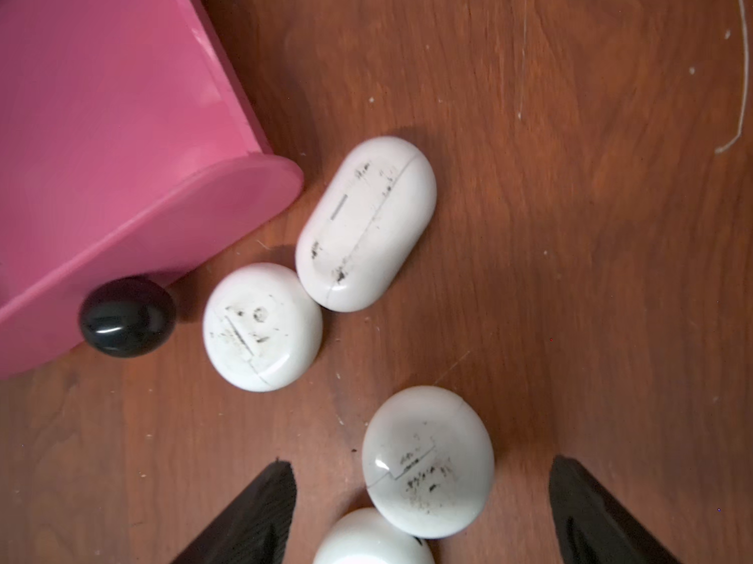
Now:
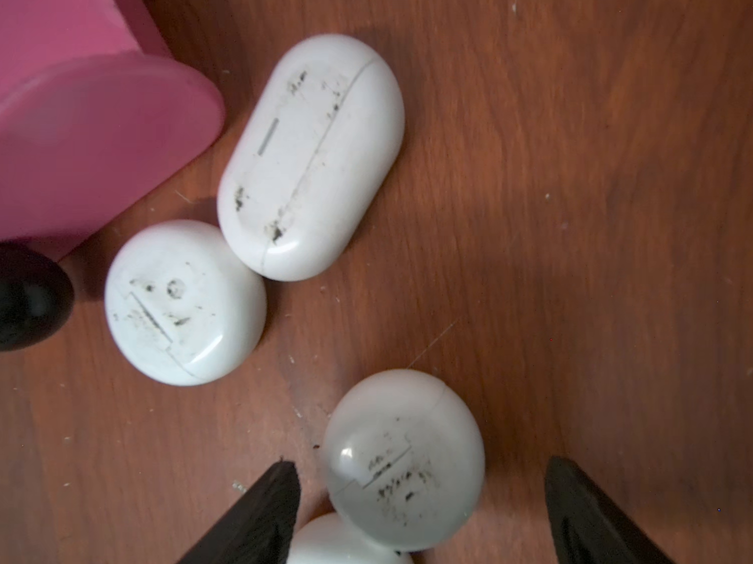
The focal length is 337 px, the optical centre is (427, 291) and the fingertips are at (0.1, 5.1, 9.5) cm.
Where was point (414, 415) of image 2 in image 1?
[438, 420]
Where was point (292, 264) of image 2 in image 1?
[349, 298]
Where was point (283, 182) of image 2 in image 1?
[348, 239]
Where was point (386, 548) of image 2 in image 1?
[411, 534]
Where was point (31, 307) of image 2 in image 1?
[150, 325]
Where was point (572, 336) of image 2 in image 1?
[567, 365]
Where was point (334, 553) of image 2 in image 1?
[368, 538]
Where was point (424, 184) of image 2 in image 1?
[449, 241]
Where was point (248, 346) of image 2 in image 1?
[307, 361]
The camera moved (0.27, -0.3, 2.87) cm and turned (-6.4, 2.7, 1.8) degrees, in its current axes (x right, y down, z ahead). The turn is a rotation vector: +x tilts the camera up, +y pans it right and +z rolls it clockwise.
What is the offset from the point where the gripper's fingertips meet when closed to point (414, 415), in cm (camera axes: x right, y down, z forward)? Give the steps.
In image 1: (438, 420)
Lens distortion: small
With the camera's turn undone = (438, 420) rotated by (6.4, -2.7, -1.8) degrees = (425, 378)
Shift in y = 378 - 415 = -37 px
Pixels from centre = 378 - 291 = 87 px
Depth = (focal length * move down - pixels from centre * move ahead) / shift = (337 * (-0.3) - 87 * 2.87) / (-37) = (-101.1 - 249.69) / (-37) = -350.79 / (-37) = 9.5 cm
Right of the camera ≈ -0.4 cm
Down from the camera ≈ 3.3 cm
Offset = (right, down, depth) - fingertips = (-0.4, 3.3, 9.5) - (0.1, 5.1, 9.5) = (-0.5, -1.8, 0.0) cm
Is that point where the fingertips would close? maybe
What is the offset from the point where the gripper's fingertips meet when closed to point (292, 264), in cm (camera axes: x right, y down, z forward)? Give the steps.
In image 1: (349, 298)
Lens distortion: small
With the camera's turn undone = (349, 298) rotated by (6.4, -2.7, -1.8) degrees = (331, 263)
Shift in x = 331 - 292 = 39 px
Pixels from centre = 331 - 427 = -96 px
Depth = (focal length * move right - pixels from centre * move ahead) / shift = (337 * 0.27 - (-96) * 2.87) / 39 = (90.99 - (-275.52)) / 39 = 366.51 / 39 = 9.4 cm
Right of the camera = (x - centre x) * depth / focal length = (292 - 427) * 9.4 / 337 = -3.8 cm
Down from the camera = (y - centre y) * depth / focal length = (264 - 291) * 9.4 / 337 = -0.8 cm
Offset = (right, down, depth) - fingertips = (-3.8, -0.8, 9.4) - (0.1, 5.1, 9.5) = (-3.9, -5.9, -0.1) cm
Is that point where the fingertips would close? no
